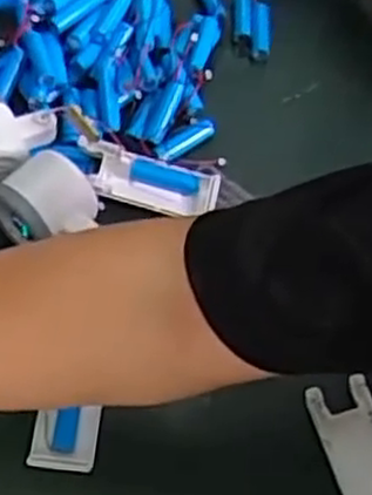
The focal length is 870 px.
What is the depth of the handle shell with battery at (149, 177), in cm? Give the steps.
Edges: (79, 145), (219, 185)
Real size ~ 10.3 cm
Apparent size = sqrt((219 - 79)**2 + (185 - 145)**2) = 146 px
Distance from the camera = focal length * real size / apparent size = 870 * 10.3 / 146 = 61.4 cm
